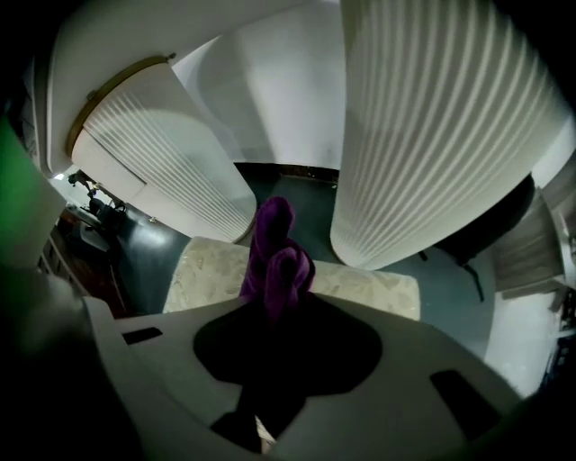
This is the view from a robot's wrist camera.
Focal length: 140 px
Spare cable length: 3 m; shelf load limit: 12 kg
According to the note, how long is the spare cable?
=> 3 m
Would you say the point at (220, 204) sits under 8 inches away from the camera?
=> no
Can you estimate how far the point at (329, 250) is from the spot at (202, 271)?
=> around 18.9 inches
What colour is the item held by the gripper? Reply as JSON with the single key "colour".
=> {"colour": "purple"}
What's the distance from my viewpoint to the spot at (202, 271)?
=> around 6.3 inches
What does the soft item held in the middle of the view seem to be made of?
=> Soft, velvety fabric
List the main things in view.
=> Gripper, soft held item, two ribbed columns, patterned mat, floor
